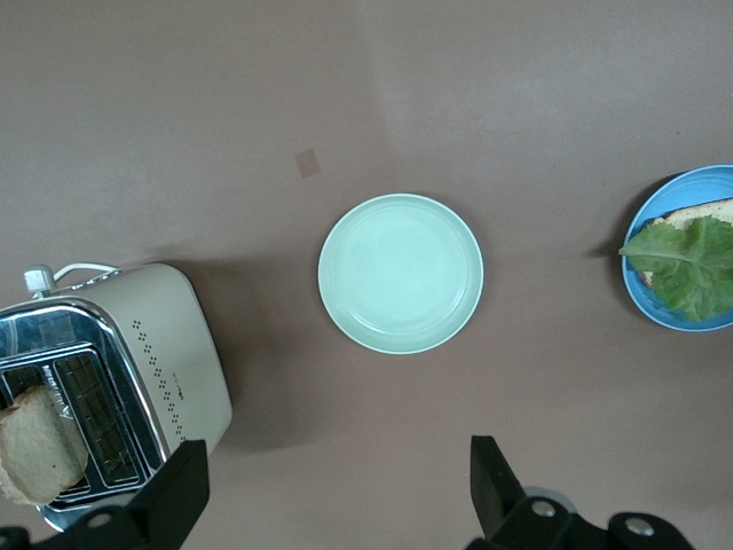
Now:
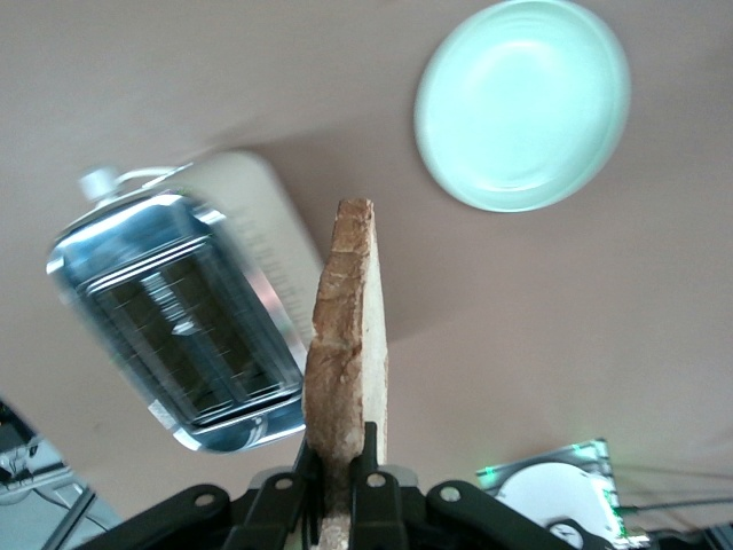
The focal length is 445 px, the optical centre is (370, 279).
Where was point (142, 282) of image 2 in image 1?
[43, 368]
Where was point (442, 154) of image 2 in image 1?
[337, 296]
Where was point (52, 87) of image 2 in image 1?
[30, 188]
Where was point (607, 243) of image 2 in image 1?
[476, 392]
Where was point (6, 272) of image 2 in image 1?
out of view
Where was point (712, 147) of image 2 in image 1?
[562, 326]
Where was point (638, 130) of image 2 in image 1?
[502, 303]
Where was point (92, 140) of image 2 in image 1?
[52, 233]
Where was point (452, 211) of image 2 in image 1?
[345, 342]
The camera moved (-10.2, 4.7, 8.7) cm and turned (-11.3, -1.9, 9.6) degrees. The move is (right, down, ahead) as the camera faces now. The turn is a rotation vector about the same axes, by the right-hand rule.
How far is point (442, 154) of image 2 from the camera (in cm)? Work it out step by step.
Match in image 1: (337, 296)
Lens distortion: small
Corrected for the turn = (337, 296) rotated by (11.3, 1.9, -9.6) degrees = (347, 212)
Parallax in x = 347 - 442 = -95 px
Pixels from centre = 347 - 370 = -23 px
Depth = (focal length × move right - pixels from centre × move ahead) / parallax = (445 × (-10.2) - (-23) × 8.7) / (-95) = (-4539 - (-200.1)) / (-95) = -4338.9 / (-95) = 45.7 cm
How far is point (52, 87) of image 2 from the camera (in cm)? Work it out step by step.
Match in image 1: (30, 188)
Lens distortion: small
Corrected for the turn = (30, 188) rotated by (11.3, 1.9, -9.6) degrees = (19, 156)
Parallax in y = 156 - 87 = 69 px
Pixels from centre = 156 - 279 = -123 px
Depth = (focal length × move down - pixels from centre × move ahead) / parallax = (445 × 4.7 - (-123) × 8.7) / 69 = (2091.5 - (-1070.1)) / 69 = 3161.6 / 69 = 45.8 cm
